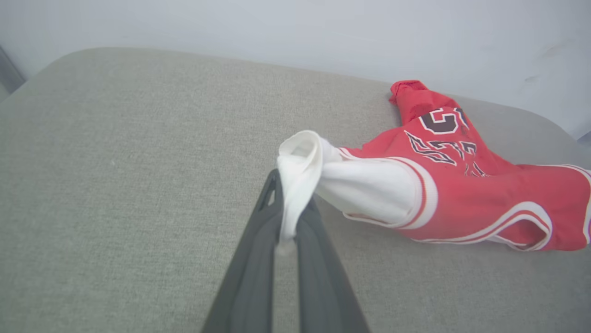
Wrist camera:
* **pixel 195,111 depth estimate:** 11.6 in
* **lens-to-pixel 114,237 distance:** 7.4 in
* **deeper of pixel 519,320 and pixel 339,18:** pixel 339,18
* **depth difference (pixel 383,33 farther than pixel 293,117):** 8.5 in
